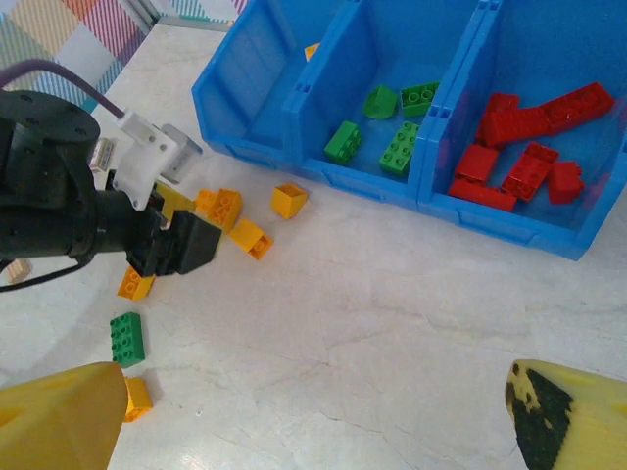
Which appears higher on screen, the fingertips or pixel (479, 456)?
the fingertips
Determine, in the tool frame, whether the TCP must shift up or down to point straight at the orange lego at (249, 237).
down
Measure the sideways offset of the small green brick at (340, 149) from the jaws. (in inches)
1.4 right
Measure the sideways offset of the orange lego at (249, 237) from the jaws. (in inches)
3.0 left
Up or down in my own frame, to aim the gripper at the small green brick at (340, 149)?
down
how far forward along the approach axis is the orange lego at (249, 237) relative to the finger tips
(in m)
0.351
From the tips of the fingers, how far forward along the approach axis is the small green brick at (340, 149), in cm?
40.3
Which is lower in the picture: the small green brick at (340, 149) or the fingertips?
the fingertips
